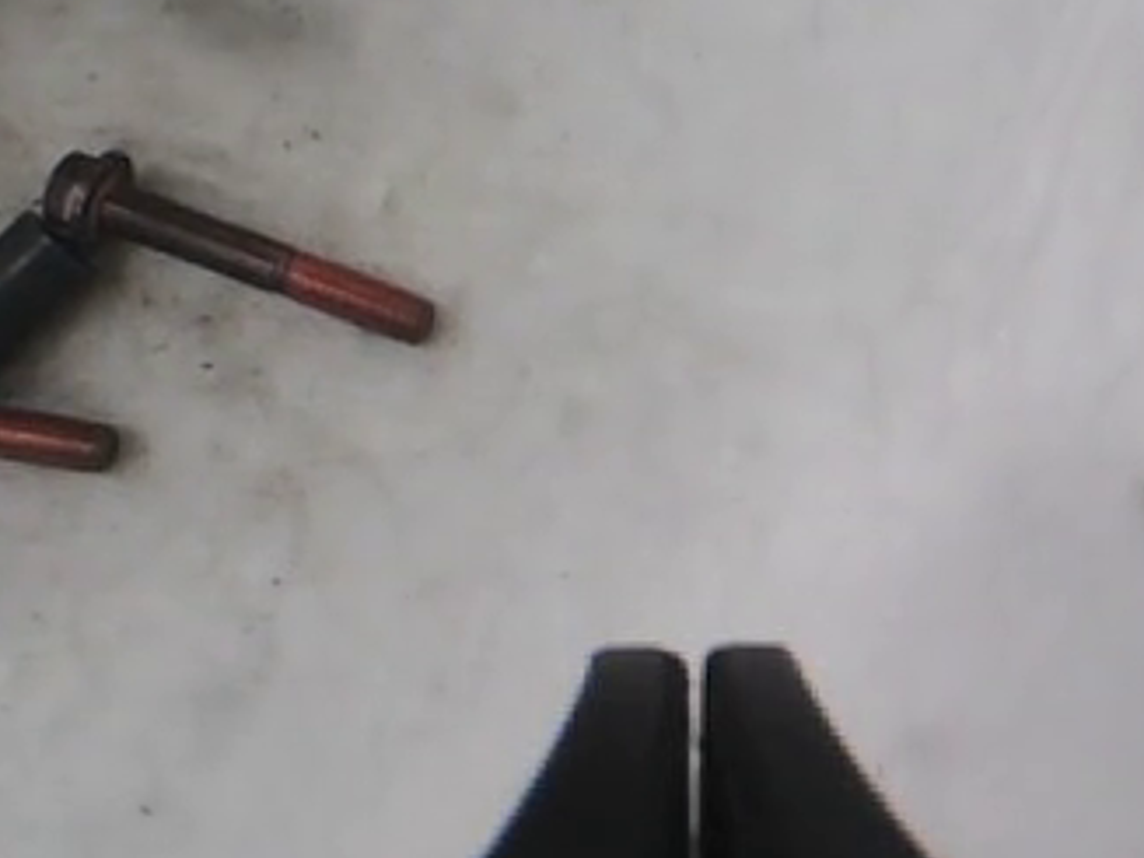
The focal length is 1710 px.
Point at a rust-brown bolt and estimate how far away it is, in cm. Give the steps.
Location: (96, 197)
Edges: (51, 184), (416, 294)
Span in the image = √((416 - 51)² + (294 - 184)²) = 381 px
True span ≈ 6.9 cm
Distance = focal length × true span / span in the image = 1710 × 6.9 / 381 = 31.0 cm
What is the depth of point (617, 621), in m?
0.311
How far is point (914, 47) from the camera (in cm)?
33.0
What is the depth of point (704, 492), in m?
0.315
